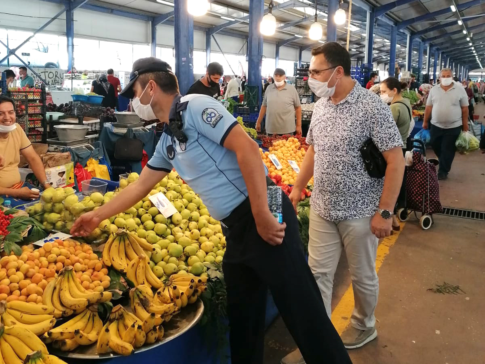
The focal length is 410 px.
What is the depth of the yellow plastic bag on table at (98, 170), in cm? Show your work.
Opposite edges: (84, 168), (110, 178)
True size ≈ 34.3 cm
Size in pixels = √((110 − 84)² + (178 − 168)²) = 28 px
Depth = focal length × true size / size in pixels = 410 × 34.3 / 28 = 502.2 cm
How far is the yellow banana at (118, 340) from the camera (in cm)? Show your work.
Opposite edges: (112, 322), (129, 355)
True size ≈ 14.1 cm
Size in pixels = √((129 − 112)² + (355 − 322)²) = 37 px
Depth = focal length × true size / size in pixels = 410 × 14.1 / 37 = 156.2 cm
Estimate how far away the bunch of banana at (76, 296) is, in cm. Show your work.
Opposite edges: (60, 270), (109, 301)
True size ≈ 24.9 cm
Size in pixels = √((109 − 60)² + (301 − 270)²) = 58 px
Depth = focal length × true size / size in pixels = 410 × 24.9 / 58 = 176.0 cm
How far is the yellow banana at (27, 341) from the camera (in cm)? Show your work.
Opposite edges: (0, 329), (48, 353)
True size ≈ 19.0 cm
Size in pixels = √((48 − 0)² + (353 − 329)²) = 54 px
Depth = focal length × true size / size in pixels = 410 × 19.0 / 54 = 144.3 cm
